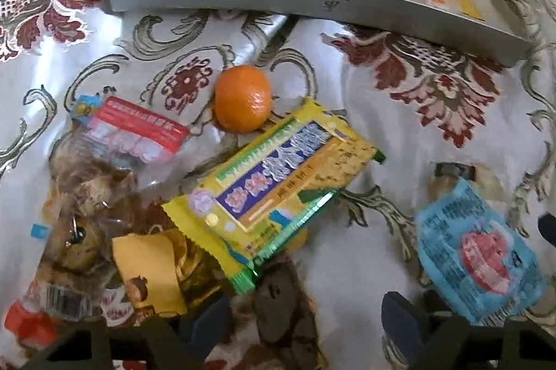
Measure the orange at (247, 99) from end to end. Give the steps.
Real size ~ 3.2 cm
Edges: (212, 99), (272, 99)
Size in pixels = 272 - 212 = 60 px
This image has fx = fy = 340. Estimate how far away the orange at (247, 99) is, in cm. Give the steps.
Distance from the camera = focal length * real size / size in pixels = 340 * 3.2 / 60 = 18.1 cm
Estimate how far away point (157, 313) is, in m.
0.14
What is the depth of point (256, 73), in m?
0.17
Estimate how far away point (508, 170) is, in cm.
21.6
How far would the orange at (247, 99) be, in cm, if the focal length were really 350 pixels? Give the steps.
Distance from the camera = focal length * real size / size in pixels = 350 * 3.2 / 60 = 18.7 cm
